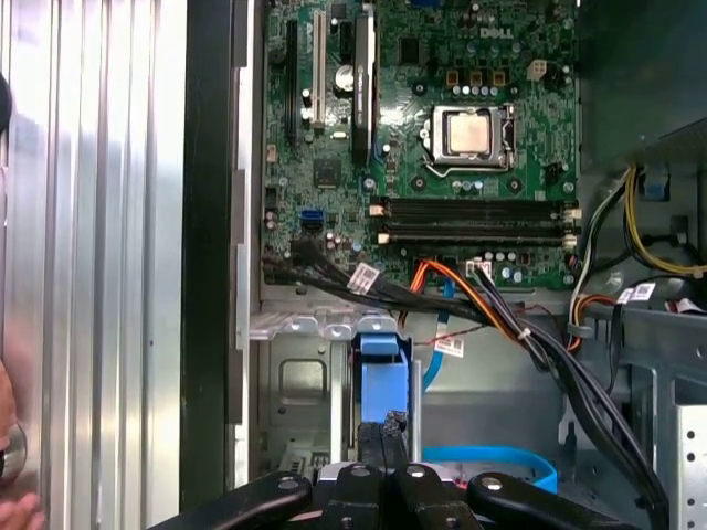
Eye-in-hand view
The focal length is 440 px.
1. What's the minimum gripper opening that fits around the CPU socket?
1.8 inches
